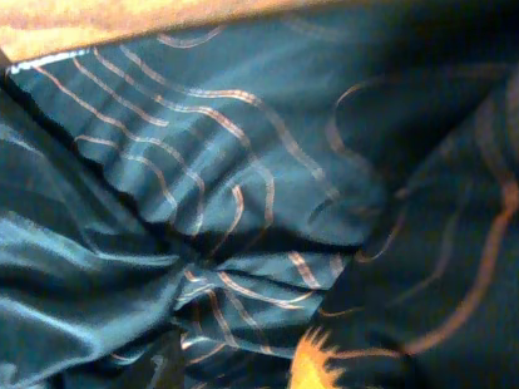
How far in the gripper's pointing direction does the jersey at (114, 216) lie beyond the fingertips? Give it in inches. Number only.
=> 3.3
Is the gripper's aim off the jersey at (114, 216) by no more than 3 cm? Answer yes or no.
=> no
